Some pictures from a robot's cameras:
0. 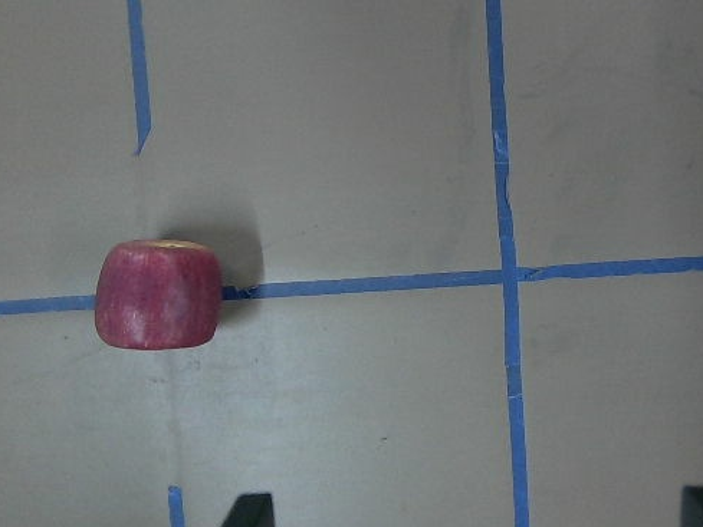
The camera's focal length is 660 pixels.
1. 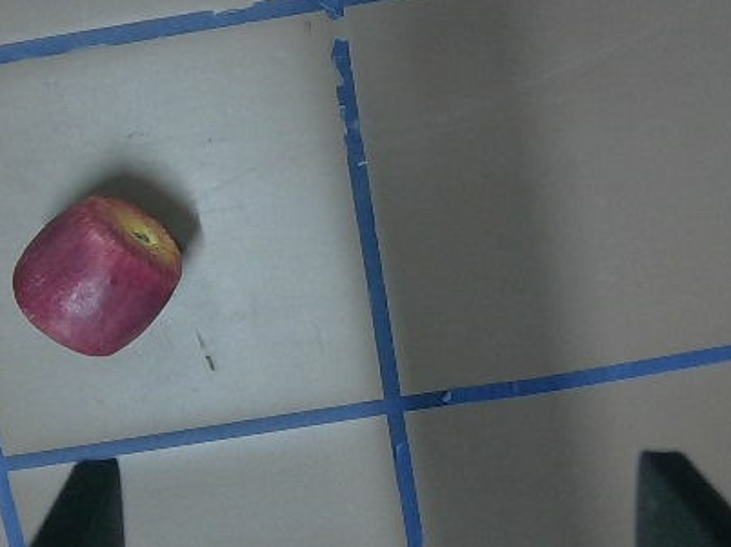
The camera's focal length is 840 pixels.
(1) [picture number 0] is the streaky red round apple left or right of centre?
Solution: left
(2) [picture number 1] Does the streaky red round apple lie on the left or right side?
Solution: left
